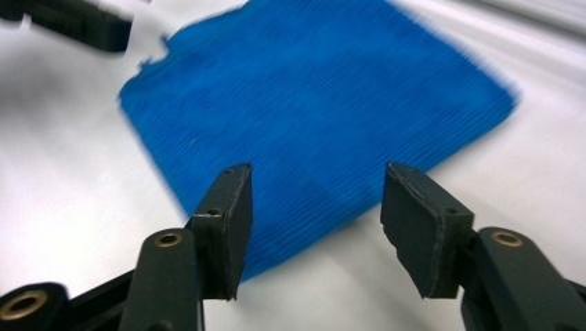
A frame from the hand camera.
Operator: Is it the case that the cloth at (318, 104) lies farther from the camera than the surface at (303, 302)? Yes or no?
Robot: yes
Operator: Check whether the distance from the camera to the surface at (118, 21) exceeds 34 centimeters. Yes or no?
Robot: no
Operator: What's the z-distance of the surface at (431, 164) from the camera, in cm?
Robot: Depth: 14.0 centimeters.
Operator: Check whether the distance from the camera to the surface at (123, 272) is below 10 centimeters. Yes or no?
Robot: no
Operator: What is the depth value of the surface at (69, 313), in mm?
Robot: Roughly 55 millimeters from the viewpoint.
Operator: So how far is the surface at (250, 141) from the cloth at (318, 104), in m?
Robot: About 0.043 meters.
